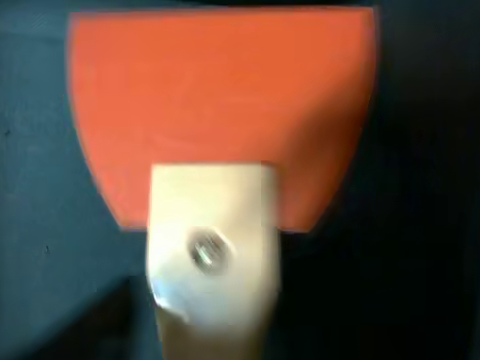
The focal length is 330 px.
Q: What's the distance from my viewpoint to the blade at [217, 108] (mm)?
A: 83 mm.
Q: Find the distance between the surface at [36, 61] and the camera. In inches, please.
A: 4.5 in.
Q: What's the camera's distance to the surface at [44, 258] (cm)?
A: 12.4 cm.
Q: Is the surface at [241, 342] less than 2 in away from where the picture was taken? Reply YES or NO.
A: NO.
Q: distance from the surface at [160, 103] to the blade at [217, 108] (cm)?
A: 1.4 cm.
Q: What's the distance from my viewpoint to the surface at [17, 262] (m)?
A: 0.123 m.
